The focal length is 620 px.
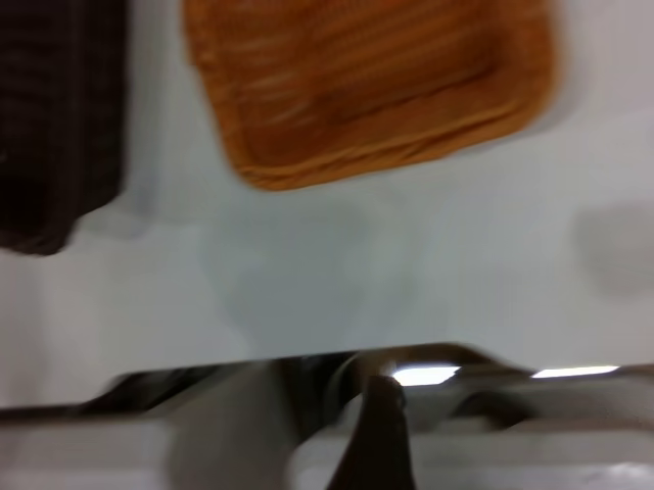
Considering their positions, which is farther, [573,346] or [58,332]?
[58,332]

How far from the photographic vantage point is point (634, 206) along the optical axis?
36.4cm

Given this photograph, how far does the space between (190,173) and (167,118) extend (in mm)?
47

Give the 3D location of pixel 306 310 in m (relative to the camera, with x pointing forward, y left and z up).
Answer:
(0.477, 0.012, -0.046)

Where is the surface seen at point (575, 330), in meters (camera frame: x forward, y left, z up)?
(0.391, -0.159, -0.050)

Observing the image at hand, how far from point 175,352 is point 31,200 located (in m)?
0.172

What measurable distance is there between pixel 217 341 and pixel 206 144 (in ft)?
0.537

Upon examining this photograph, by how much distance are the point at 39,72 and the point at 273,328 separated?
11.04 inches

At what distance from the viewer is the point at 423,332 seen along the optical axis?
43.6 centimetres

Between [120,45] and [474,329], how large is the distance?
0.340 meters

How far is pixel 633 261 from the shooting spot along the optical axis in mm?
369

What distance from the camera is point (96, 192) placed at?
0.490 meters

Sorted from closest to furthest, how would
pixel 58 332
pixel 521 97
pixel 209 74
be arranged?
pixel 521 97 < pixel 209 74 < pixel 58 332

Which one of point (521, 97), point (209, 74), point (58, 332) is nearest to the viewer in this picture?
point (521, 97)

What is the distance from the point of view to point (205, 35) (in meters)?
0.388

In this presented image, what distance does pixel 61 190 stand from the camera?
459 millimetres

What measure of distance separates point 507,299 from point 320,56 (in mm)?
205

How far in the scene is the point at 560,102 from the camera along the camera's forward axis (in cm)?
37.3

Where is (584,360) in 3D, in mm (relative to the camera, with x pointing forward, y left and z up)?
(392, -164, -69)

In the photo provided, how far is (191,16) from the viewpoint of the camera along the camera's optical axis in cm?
37.5

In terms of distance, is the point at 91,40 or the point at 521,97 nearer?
the point at 521,97

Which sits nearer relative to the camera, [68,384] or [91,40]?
[91,40]

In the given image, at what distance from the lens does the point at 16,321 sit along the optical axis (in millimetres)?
634
